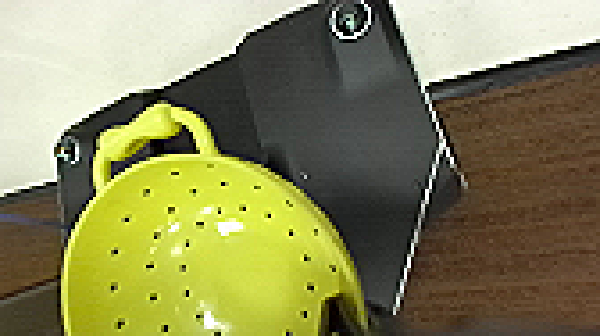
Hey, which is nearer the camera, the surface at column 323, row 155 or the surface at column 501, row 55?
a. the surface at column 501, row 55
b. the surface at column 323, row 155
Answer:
b
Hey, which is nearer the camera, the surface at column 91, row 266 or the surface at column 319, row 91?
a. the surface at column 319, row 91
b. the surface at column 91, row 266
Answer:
b
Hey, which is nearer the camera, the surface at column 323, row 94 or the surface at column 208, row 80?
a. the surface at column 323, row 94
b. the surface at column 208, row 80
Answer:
a
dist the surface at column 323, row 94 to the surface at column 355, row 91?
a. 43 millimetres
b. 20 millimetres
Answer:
a
